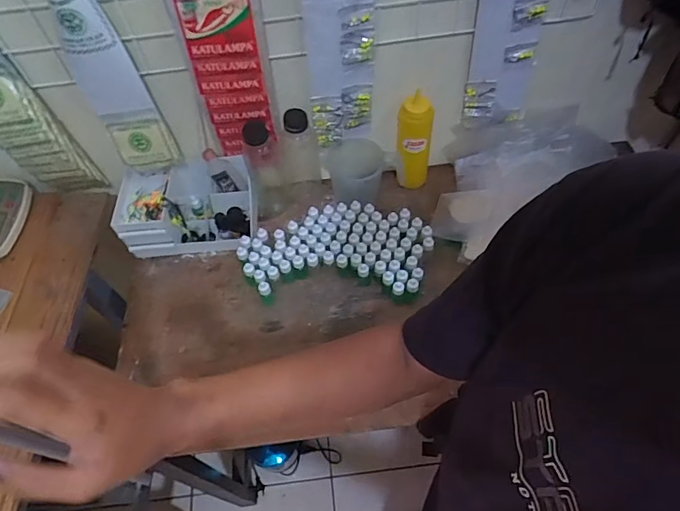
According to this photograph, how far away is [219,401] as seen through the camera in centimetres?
36.3

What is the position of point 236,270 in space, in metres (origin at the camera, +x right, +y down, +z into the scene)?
(-0.188, 0.027, 0.857)

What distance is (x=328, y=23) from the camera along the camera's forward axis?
66.3 cm

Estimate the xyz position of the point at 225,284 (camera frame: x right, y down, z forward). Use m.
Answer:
(-0.203, 0.052, 0.839)

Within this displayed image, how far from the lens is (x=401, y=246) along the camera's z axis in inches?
31.51

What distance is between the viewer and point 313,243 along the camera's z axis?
813 mm

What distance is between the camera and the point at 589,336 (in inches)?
9.86

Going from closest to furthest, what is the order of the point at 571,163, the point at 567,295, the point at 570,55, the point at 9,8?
1. the point at 567,295
2. the point at 9,8
3. the point at 570,55
4. the point at 571,163

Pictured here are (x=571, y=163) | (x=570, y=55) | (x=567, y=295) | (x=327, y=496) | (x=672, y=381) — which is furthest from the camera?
(x=327, y=496)

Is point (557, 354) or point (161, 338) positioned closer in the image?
point (557, 354)

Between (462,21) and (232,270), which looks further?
(232,270)

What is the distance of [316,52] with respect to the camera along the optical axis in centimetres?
70.1

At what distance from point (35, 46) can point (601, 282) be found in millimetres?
752

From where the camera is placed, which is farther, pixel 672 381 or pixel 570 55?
pixel 570 55

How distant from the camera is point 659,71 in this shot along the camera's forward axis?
2.634 ft

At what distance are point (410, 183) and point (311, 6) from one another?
37.4 centimetres

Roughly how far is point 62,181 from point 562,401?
879 mm

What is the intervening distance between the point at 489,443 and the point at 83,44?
2.219 feet

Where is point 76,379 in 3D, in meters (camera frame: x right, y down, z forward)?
(-0.160, 0.075, 0.287)

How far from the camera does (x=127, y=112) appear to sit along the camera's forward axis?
28.96 inches

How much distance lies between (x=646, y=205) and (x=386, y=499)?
4.061 ft

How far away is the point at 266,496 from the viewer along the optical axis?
1.288m

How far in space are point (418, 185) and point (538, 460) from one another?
2.271 ft
